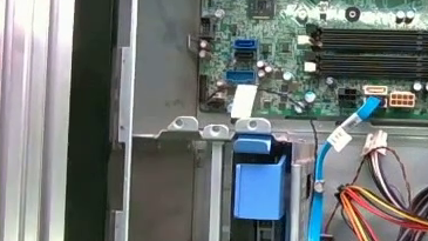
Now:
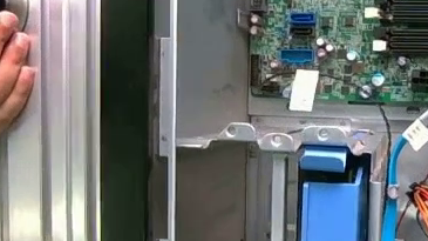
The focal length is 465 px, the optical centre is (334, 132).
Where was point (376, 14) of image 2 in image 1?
[308, 41]
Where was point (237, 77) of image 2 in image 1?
[187, 93]
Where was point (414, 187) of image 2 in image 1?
[341, 188]
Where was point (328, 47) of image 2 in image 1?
[267, 69]
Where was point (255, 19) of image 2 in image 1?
[203, 44]
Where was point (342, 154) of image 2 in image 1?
[268, 141]
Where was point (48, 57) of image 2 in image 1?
[9, 76]
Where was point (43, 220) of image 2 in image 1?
out of view
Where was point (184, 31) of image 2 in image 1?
[141, 48]
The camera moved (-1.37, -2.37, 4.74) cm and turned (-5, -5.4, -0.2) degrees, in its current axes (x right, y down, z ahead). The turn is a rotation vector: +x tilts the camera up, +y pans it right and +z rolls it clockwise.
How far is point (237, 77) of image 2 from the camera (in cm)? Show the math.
Match in image 1: (187, 93)
Lens distortion: small
Without the rotation = (187, 93) rotated by (5, 5.4, 0.2) degrees = (233, 53)
Disparity in y = 53 - 77 = -24 px
Pixels from centre = 53 - 132 = -79 px
Depth = (focal length · move down - pixels from centre · move ahead) / disparity = (465 · (-2.37) - (-79) · 4.74) / (-24) = (-1102.05 - (-374.46)) / (-24) = -727.59 / (-24) = 30.3 cm
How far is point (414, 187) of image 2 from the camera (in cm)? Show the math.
Match in image 1: (341, 188)
Lens distortion: small
Without the rotation = (341, 188) rotated by (5, 5.4, 0.2) degrees = (385, 147)
Disparity in y = 147 - 187 = -40 px
Pixels from centre = 147 - 132 = 15 px
Depth = (focal length · move down - pixels from centre · move ahead) / disparity = (465 · (-2.37) - 15 · 4.74) / (-40) = (-1102.05 - 71.1) / (-40) = -1173.15 / (-40) = 29.3 cm
